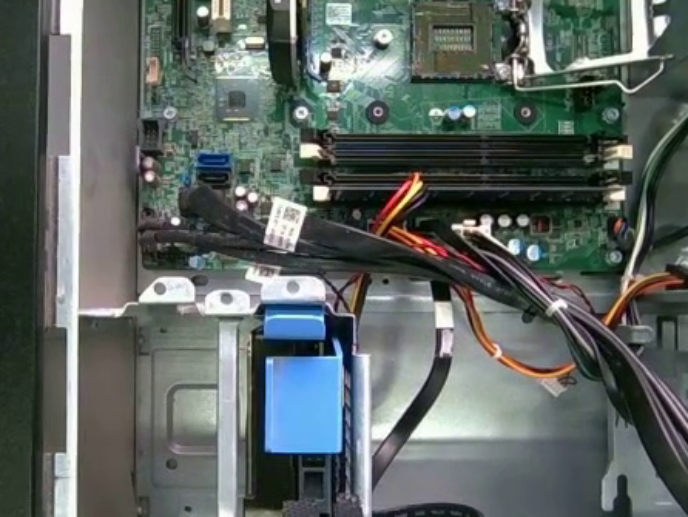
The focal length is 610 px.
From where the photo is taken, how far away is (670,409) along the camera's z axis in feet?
0.753

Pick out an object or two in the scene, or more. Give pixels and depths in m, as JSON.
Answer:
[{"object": "blue bracket", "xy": [300, 403], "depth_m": 0.163}]

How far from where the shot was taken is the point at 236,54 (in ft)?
1.022

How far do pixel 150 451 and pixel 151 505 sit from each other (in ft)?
0.091

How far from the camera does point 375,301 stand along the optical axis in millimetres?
322

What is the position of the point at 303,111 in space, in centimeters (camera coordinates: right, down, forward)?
(-2.1, -7.3, 31.1)

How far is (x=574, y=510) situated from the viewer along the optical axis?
1.071 feet

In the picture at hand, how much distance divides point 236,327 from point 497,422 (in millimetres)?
206

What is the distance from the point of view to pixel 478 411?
326mm

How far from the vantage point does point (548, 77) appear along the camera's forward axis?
320 millimetres

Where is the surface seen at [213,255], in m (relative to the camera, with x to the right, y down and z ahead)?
(-0.065, -0.001, 0.300)

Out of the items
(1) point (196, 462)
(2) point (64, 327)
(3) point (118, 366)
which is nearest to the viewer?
(2) point (64, 327)

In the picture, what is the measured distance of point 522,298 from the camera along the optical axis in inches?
10.18

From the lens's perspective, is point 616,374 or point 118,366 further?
point 118,366

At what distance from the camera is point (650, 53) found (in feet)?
1.005

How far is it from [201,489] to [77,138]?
0.212 metres

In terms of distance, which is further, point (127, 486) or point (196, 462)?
point (196, 462)

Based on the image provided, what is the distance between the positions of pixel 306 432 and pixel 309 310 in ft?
0.108
